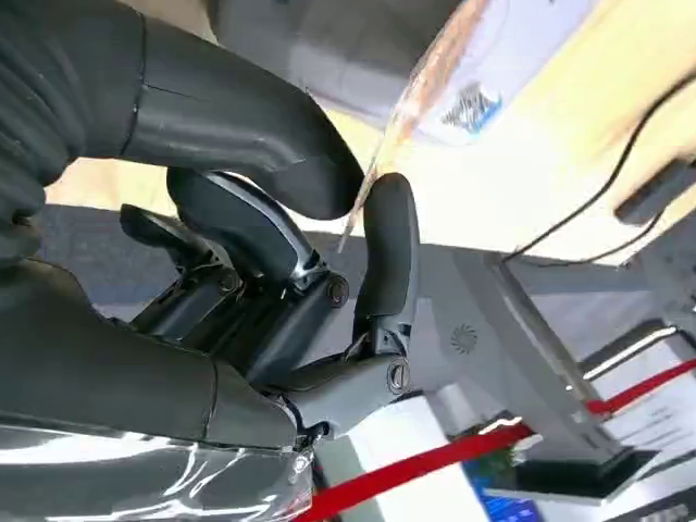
The distance from the camera to pixel (536,395) is 1.30 m.
Of pixel (332,44) and pixel (539,399), the one farther from the camera is pixel (539,399).
Out of pixel (359,42) and pixel (548,423), closest to the camera is pixel (359,42).
The direct distance between pixel (332,44) and pixel (539,399) works out to 1.36 m.
